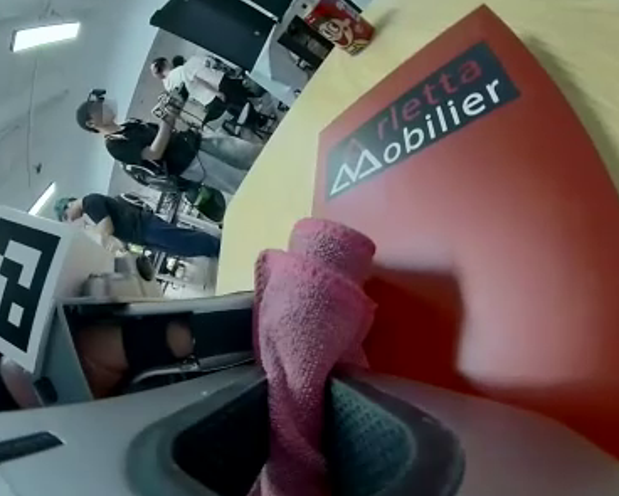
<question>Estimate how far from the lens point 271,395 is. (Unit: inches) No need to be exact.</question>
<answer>approx. 4 inches</answer>
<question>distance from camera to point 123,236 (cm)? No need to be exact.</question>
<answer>approx. 193 centimetres</answer>
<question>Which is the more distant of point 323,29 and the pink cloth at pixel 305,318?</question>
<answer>point 323,29</answer>
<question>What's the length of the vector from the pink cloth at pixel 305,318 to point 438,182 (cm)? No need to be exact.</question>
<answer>approx. 9 centimetres</answer>
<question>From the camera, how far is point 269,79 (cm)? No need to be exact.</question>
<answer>approx. 130 centimetres</answer>
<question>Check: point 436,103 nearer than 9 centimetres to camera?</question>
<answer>nope</answer>
